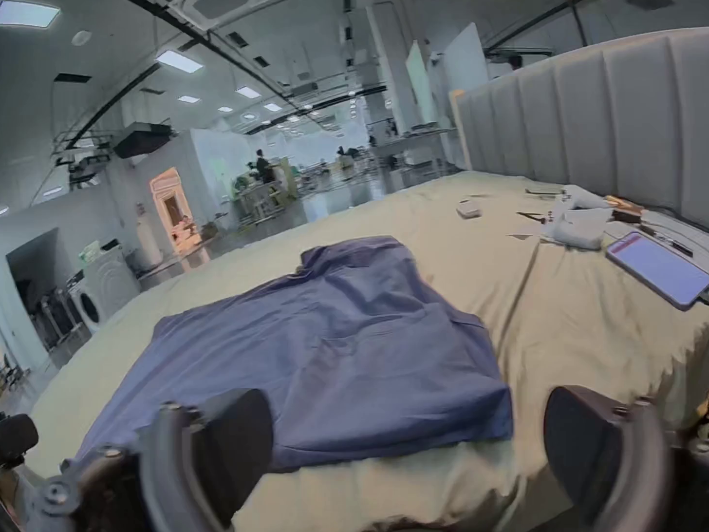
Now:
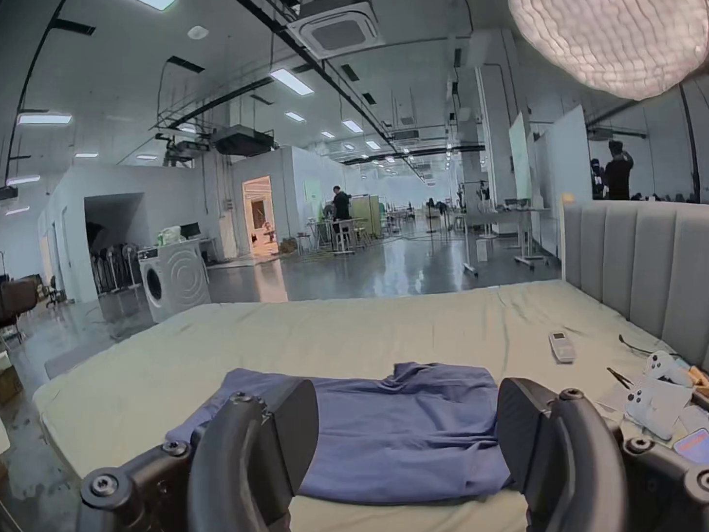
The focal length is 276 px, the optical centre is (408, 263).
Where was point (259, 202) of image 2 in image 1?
[171, 198]
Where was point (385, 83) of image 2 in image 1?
[276, 42]
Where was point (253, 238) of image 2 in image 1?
[174, 237]
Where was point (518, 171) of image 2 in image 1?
[421, 99]
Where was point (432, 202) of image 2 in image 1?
[342, 150]
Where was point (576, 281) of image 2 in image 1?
[481, 166]
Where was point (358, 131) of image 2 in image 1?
[255, 96]
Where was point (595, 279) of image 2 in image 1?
[496, 156]
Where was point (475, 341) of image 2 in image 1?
[383, 226]
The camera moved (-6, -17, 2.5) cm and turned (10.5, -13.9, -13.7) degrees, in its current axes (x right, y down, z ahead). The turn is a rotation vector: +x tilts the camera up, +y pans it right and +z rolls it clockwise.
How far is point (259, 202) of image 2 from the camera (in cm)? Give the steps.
Match in image 1: (171, 198)
Lens distortion: too large to triangulate
Depth by eye ≈ 724.9 cm
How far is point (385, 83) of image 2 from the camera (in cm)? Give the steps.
Match in image 1: (276, 42)
Lens distortion: too large to triangulate
Depth by eye ≈ 723.4 cm
